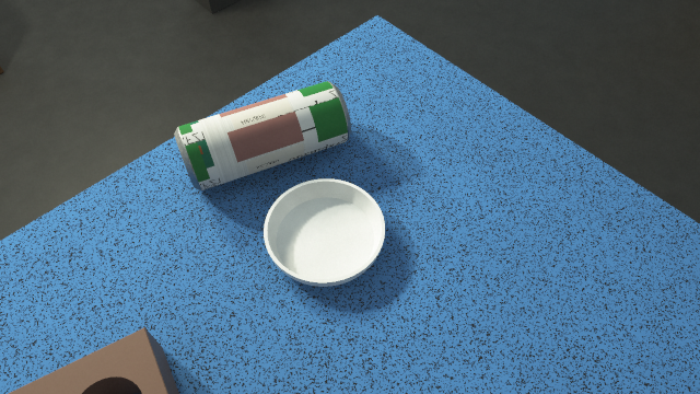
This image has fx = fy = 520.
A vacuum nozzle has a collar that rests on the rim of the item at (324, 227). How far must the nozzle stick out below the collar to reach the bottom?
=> 1.5 centimeters
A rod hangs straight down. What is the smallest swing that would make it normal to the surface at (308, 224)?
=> 0 deg
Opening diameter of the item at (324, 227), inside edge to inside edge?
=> 8.5 centimeters
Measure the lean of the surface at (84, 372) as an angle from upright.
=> 90 deg
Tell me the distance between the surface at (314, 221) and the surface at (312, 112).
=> 8.6 centimeters
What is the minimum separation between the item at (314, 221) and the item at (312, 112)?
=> 2.5 centimeters
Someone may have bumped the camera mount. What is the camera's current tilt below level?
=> 55 deg
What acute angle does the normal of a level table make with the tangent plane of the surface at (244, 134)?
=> 60 deg
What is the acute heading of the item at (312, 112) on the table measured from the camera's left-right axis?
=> 24 deg
